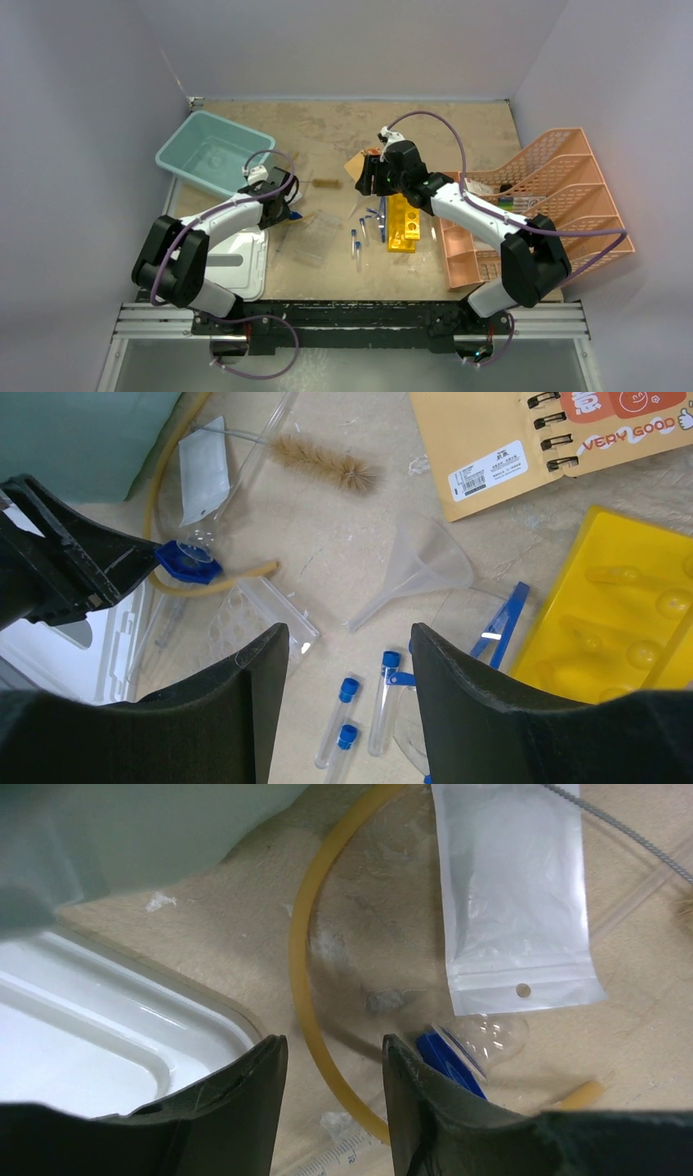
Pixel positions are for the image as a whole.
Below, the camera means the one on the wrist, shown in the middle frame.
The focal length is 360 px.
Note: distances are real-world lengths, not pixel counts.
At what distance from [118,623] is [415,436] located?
35.6 centimetres

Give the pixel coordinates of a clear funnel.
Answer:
(425, 563)

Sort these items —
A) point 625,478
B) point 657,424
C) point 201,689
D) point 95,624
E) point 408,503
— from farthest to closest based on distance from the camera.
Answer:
point 95,624 → point 408,503 → point 625,478 → point 657,424 → point 201,689

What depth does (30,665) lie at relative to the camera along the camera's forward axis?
460mm

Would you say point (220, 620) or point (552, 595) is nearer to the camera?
point (552, 595)

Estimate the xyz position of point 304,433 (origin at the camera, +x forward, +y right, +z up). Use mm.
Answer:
(292, -40, 132)

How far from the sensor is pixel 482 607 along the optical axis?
24.1 cm

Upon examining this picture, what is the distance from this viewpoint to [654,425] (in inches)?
7.33

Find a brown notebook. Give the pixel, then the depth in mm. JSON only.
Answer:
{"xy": [523, 441], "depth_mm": 206}

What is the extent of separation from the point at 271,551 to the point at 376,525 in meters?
0.100

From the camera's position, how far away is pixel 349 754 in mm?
293

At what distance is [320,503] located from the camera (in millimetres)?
290

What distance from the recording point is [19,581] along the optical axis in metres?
0.227

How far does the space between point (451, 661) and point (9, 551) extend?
0.276m

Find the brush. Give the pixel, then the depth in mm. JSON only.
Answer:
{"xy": [323, 460], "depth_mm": 269}

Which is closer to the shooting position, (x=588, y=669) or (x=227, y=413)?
(x=588, y=669)

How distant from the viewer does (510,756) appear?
0.058 meters

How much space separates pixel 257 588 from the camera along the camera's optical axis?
11.72 inches

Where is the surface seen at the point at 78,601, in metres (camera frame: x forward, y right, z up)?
(0.247, -0.194, -0.005)

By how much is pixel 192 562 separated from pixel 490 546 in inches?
9.97
